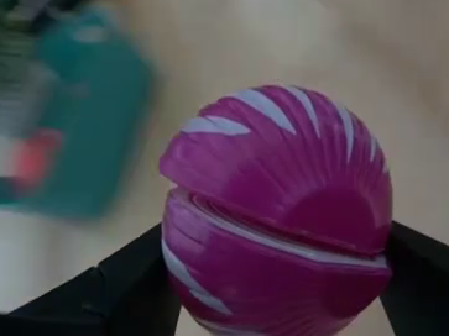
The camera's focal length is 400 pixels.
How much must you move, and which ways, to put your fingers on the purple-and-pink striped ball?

Left 0.2 in, up 0.9 in, back 1.3 in

